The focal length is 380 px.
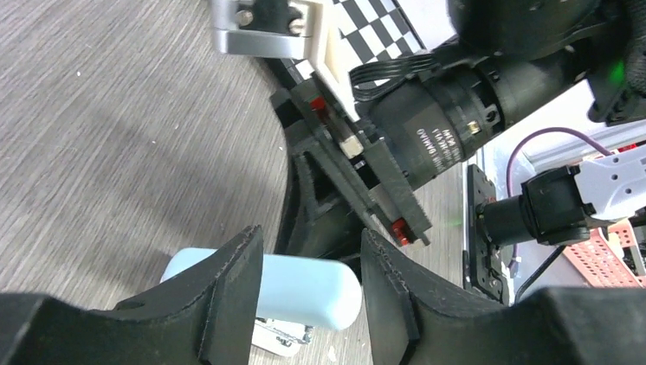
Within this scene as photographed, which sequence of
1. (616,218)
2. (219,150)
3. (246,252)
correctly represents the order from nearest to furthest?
(246,252) → (219,150) → (616,218)

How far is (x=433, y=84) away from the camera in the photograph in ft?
0.584

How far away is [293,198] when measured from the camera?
216 millimetres

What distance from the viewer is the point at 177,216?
0.236 m

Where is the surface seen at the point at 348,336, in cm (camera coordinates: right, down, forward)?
(2.1, 12.5, 30.3)

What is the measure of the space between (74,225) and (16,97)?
0.076 meters

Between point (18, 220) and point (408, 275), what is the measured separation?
191mm

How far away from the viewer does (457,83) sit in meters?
0.176

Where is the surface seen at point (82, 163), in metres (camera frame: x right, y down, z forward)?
(-0.136, -0.011, 0.208)

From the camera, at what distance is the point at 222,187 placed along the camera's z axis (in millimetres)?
267

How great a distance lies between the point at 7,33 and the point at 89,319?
0.241m

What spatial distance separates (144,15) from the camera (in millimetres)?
269

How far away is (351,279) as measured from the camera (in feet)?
0.559

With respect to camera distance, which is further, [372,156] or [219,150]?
[219,150]

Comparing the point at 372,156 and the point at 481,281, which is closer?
the point at 372,156

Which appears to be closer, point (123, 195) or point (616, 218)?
point (123, 195)

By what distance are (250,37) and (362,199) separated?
0.084 meters

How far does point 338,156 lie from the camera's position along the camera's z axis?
16.1 cm

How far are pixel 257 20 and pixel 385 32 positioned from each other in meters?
0.399

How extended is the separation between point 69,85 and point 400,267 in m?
0.222

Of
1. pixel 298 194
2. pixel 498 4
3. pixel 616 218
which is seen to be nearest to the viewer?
pixel 498 4

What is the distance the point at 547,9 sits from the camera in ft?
0.433

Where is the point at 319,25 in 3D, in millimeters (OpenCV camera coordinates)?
(-1, -61, 145)
